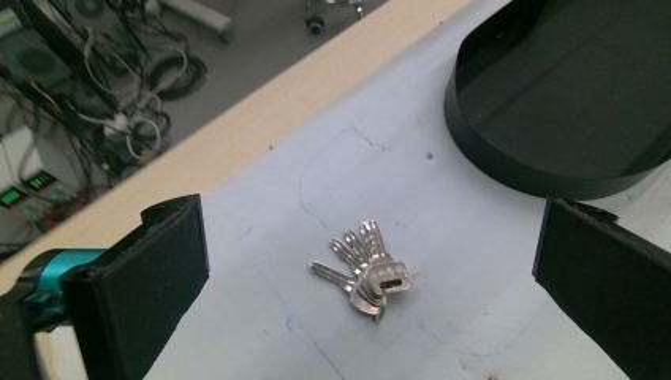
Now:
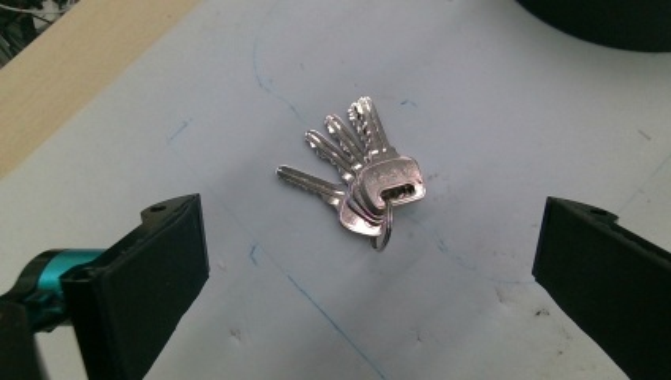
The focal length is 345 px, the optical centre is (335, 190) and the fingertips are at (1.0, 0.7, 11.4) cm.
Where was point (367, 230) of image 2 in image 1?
[369, 310]
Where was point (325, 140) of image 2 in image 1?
[343, 246]
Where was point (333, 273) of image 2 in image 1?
[344, 340]
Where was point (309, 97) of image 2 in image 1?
[334, 216]
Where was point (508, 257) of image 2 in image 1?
[468, 335]
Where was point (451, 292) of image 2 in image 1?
[428, 359]
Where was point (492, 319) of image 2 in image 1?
out of view
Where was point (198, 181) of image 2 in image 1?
[255, 269]
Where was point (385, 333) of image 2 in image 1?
out of view
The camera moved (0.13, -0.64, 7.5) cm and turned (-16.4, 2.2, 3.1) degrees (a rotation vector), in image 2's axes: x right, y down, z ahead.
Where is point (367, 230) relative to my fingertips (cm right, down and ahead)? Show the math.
In image 1: (369, 310)
Lens distortion: small
With the camera's turn undone = (369, 310) rotated by (16.4, -2.2, -3.1) degrees = (358, 205)
Disparity in y = 205 - 230 = -25 px
Pixels from centre = 205 - 190 = 15 px
Depth = (focal length * move down - pixels from centre * move ahead) / disparity = (345 * (-0.64) - 15 * 7.5) / (-25) = (-220.8 - 112.5) / (-25) = -333.3 / (-25) = 13.3 cm
Right of the camera = (x - centre x) * depth / focal length = (367 - 335) * 13.3 / 345 = 1.2 cm
Down from the camera = (y - centre y) * depth / focal length = (230 - 190) * 13.3 / 345 = 1.5 cm
Offset = (right, down, depth) - fingertips = (1.2, 1.5, 13.3) - (1.0, 0.7, 11.4) = (0.2, 0.8, 1.9) cm
Would the fingertips close on that exact spot? no
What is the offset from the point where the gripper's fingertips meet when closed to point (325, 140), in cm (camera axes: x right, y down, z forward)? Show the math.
In image 1: (343, 246)
Lens distortion: small
With the camera's turn undone = (343, 246) rotated by (16.4, -2.2, -3.1) degrees = (330, 146)
Disparity in y = 146 - 140 = 6 px, too small to triangulate
Depth by eye: about 15.2 cm
Right of the camera = (x - centre x) * depth / focal length = (325 - 335) * 15.2 / 345 = -0.4 cm
Down from the camera = (y - centre y) * depth / focal length = (140 - 190) * 15.2 / 345 = -2.2 cm
Offset = (right, down, depth) - fingertips = (-0.4, -2.2, 15.2) - (1.0, 0.7, 11.4) = (-1.4, -2.9, 3.8) cm
Would the fingertips close on that exact spot? no
